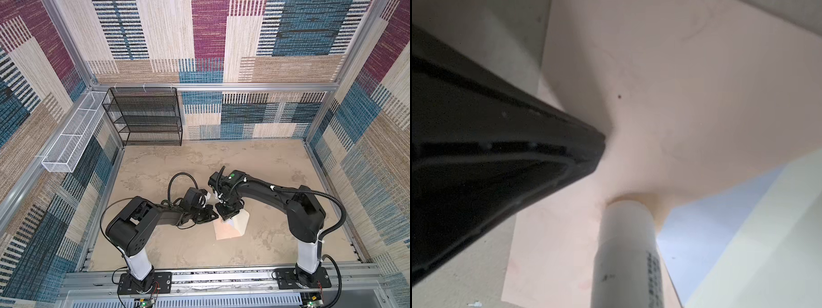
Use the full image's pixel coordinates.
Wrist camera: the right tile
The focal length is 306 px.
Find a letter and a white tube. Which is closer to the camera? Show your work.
Letter: pixel (707, 237), depth ≈ 13.3 cm
White tube: pixel (627, 276), depth ≈ 9.7 cm
Comparison: 9.7 < 13.3
Answer: white tube
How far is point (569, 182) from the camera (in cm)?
11.1
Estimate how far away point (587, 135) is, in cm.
10.3
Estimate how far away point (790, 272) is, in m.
0.137
